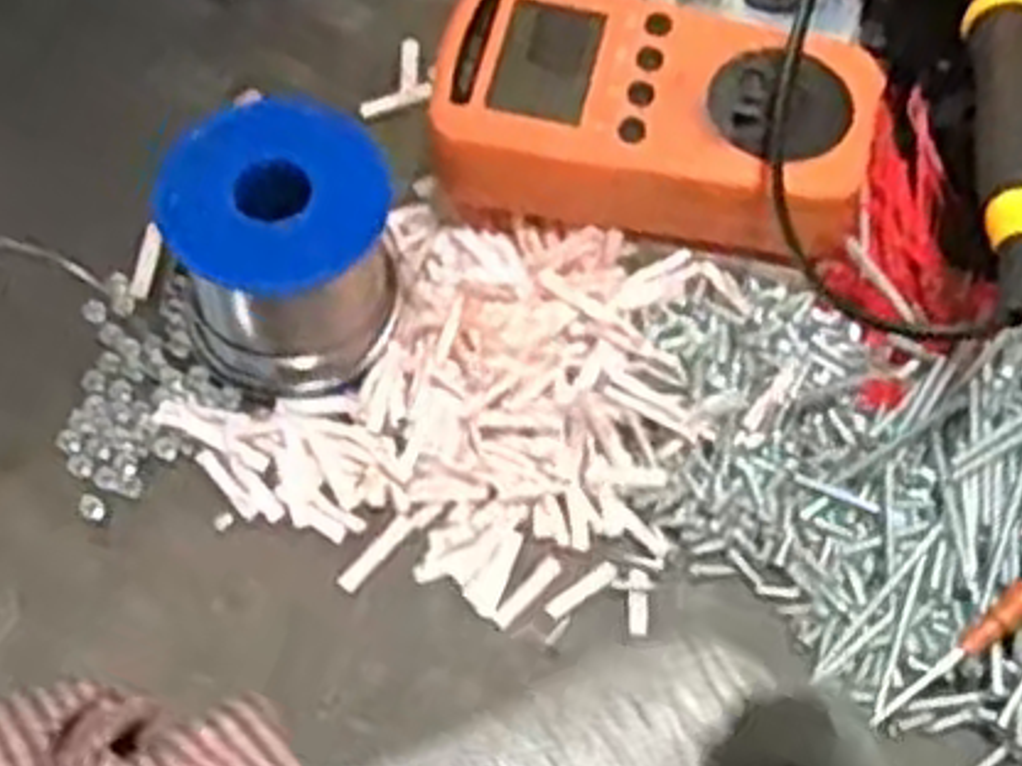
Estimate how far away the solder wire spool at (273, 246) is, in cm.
43.5
